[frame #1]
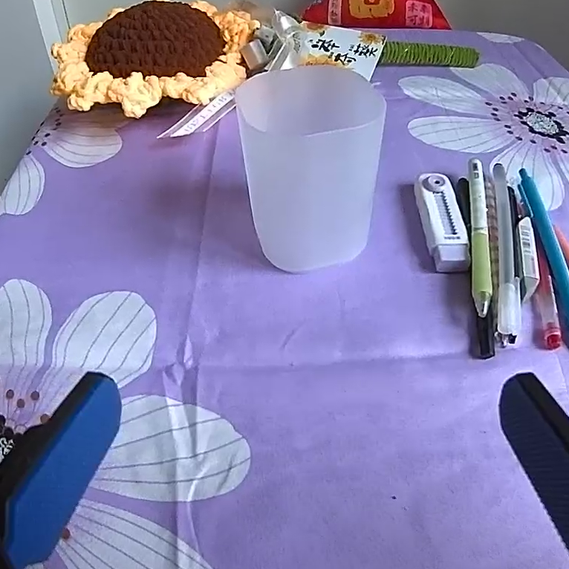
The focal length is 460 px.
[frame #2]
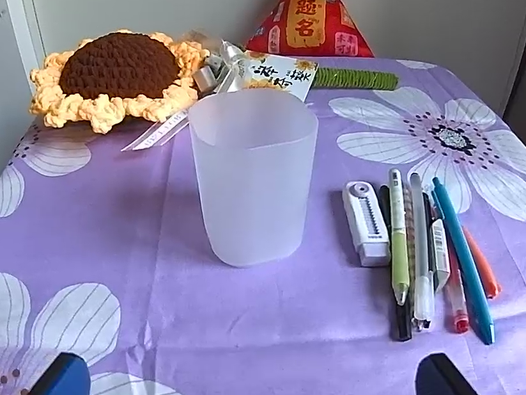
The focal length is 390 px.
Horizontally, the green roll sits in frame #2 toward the right.
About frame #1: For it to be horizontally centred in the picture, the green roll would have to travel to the left.
